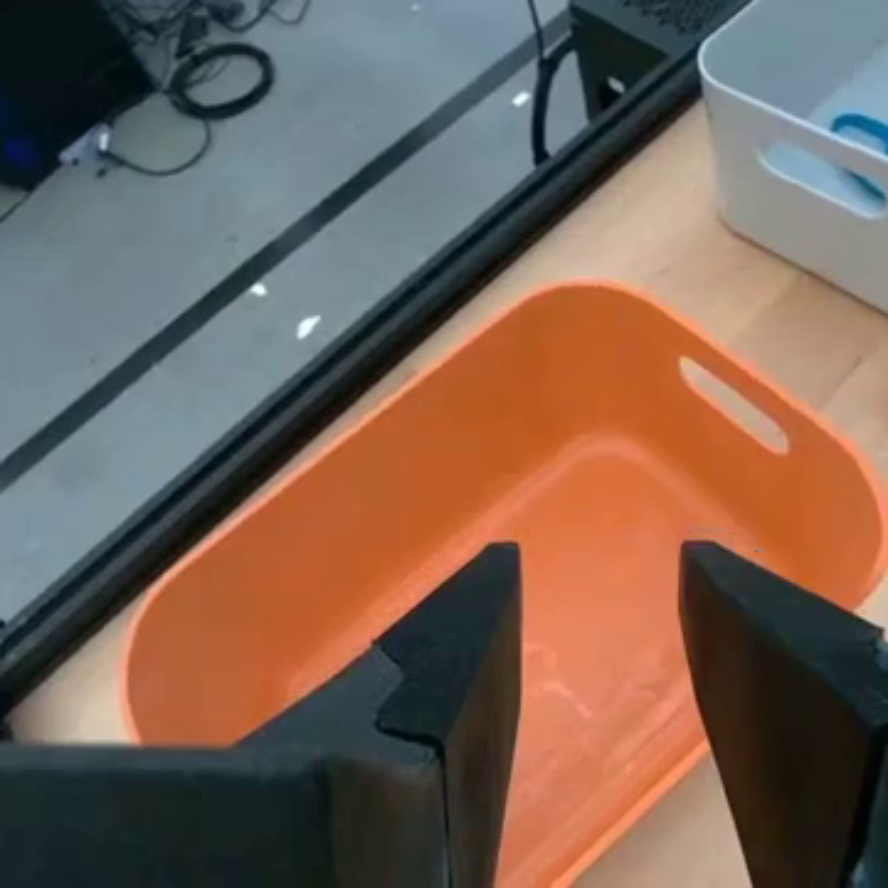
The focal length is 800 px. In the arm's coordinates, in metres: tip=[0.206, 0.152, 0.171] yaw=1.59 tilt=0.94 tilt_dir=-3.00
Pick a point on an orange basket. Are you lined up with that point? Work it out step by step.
Orange basket: at (593, 440)
Going straight down, the gripper lands at: (650, 806)
Gap right in the picture: about -0.012 m
Gap up in the picture: about 0.138 m
Picture right, in the arm's axes = (cos(yaw), sin(yaw)) = (cos(1.59), sin(1.59)) = (-0.019, 1.000)
Picture up, in the arm's axes = (-sin(yaw), cos(yaw)) = (-1.000, -0.019)
Move = gap right * picture right + gap up * picture up = -0.012 * (-0.019, 1.000) + 0.138 * (-1.000, -0.019) = (-0.138, -0.015) m
Goal = tip + move = (0.206, 0.152) + (-0.138, -0.015) = (0.068, 0.137) m
Distance to move = sqrt((-0.138)^2 + (-0.015)^2) = 0.139 m
Lined up (within 0.02 m)? 0.139 >= 0.02, so no
